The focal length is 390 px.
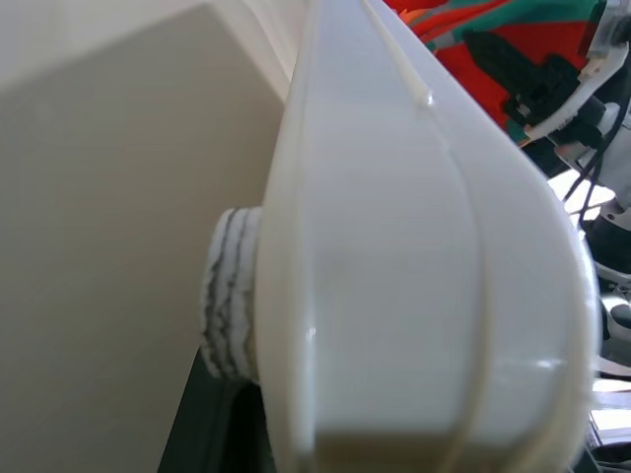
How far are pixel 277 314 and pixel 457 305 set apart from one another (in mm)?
28

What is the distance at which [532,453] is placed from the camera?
0.060 metres

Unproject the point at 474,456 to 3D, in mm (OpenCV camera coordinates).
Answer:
(26, 35, 62)

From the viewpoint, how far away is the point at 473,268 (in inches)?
2.45

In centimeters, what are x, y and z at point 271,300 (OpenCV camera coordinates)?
(-0.7, 1.0, 6.1)

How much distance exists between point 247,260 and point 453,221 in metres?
0.035

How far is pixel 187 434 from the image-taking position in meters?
0.064

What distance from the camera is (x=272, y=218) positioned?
6.5 centimetres

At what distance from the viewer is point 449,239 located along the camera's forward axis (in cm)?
6.4

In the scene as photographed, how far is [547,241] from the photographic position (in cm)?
6.5

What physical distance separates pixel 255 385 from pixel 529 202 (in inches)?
2.28

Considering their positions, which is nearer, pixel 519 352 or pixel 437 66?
pixel 519 352

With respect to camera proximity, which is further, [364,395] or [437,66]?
[437,66]

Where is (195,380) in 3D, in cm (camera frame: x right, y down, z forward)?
(-2.1, 2.6, 6.9)

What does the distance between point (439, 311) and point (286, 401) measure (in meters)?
0.027

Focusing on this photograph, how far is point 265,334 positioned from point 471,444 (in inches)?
1.47

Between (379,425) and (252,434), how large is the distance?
0.023 m

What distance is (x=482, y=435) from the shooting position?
61 millimetres

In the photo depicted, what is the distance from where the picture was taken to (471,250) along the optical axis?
63 millimetres

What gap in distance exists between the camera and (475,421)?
60mm
